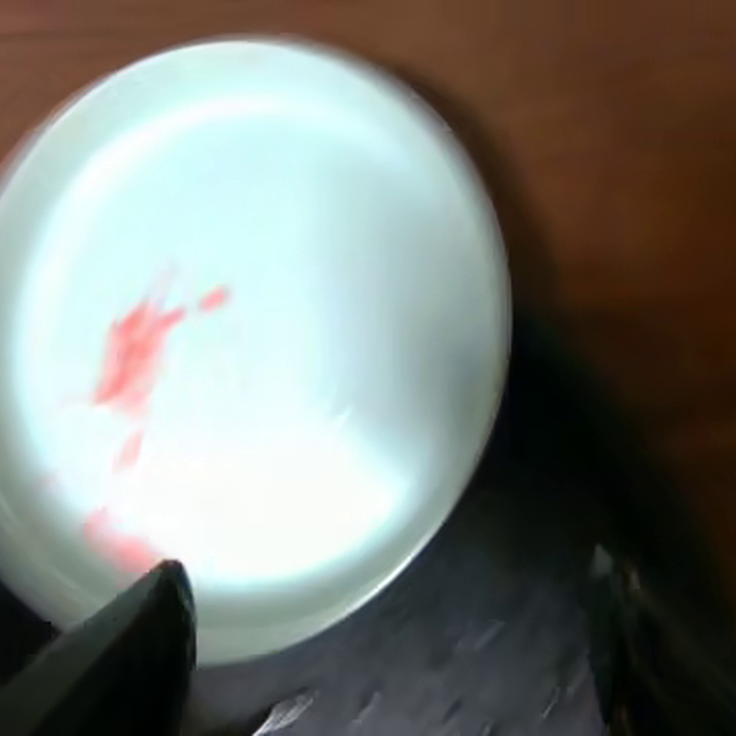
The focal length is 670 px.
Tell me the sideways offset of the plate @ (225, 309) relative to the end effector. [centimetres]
Left by 4.9 cm

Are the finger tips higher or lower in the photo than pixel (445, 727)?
Higher

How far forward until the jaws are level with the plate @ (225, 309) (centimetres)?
13.6 cm

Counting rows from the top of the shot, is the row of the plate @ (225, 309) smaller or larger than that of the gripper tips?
Smaller

